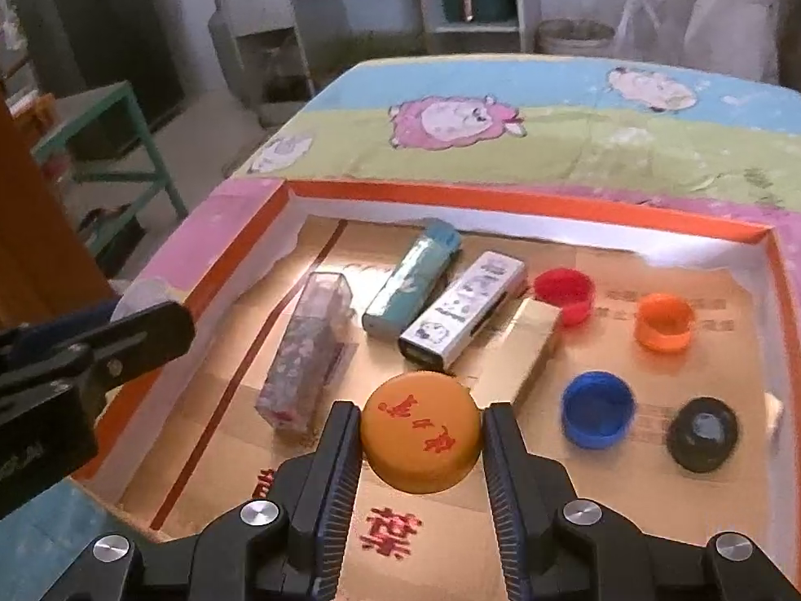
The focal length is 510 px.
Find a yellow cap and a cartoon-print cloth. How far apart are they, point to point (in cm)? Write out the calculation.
Yellow cap: at (419, 421), depth ~ 11.7 cm
Cartoon-print cloth: at (677, 138), depth ~ 35.9 cm
Offset across the image ~ 25.5 cm
Depth offset = 35.9 - 11.7 = 24.2 cm
Distance = sqrt(offset across the image**2 + depth offset**2) = sqrt(25.5**2 + 24.2**2) = 35.2 cm
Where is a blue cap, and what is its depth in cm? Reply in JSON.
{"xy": [596, 399], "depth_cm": 19.1}
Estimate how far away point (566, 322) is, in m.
0.23
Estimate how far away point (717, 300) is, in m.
0.23
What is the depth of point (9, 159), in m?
0.22
